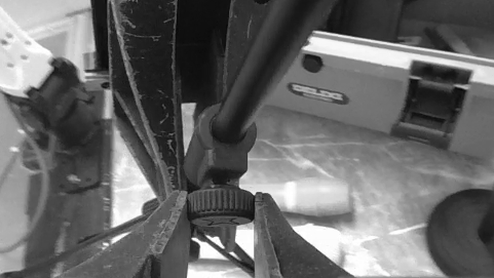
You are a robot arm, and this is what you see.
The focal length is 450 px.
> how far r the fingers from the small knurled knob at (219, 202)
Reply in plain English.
Approximately 1.4cm.
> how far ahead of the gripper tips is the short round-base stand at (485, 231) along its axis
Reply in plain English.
The short round-base stand at (485, 231): 13.6cm.
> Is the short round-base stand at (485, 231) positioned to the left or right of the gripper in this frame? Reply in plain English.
Right, that's it.
